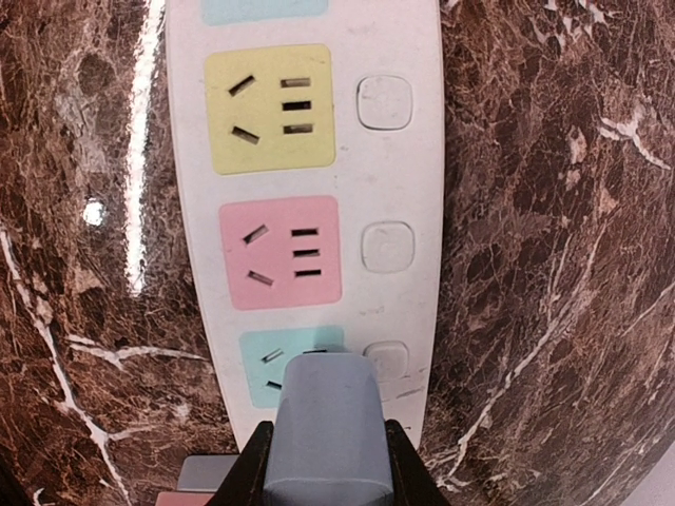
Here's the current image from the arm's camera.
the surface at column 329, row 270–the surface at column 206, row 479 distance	13.6 cm
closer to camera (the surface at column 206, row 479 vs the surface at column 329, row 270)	The surface at column 329, row 270
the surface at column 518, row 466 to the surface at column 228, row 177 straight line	26.6 cm
